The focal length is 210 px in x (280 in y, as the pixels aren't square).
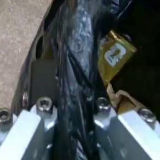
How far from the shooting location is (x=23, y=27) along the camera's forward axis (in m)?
0.483

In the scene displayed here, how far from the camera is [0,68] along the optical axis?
0.415 m

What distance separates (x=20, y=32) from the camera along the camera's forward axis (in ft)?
1.555

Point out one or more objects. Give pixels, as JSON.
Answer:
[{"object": "gold-brown snack wrapper", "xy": [115, 56]}, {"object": "crinkly black liner", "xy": [79, 31]}]

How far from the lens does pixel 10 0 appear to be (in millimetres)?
503

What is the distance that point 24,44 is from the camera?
0.464 m

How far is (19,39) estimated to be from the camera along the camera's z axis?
46.4 centimetres

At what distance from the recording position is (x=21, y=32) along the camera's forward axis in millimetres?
475

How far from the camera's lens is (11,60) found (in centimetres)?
43.3
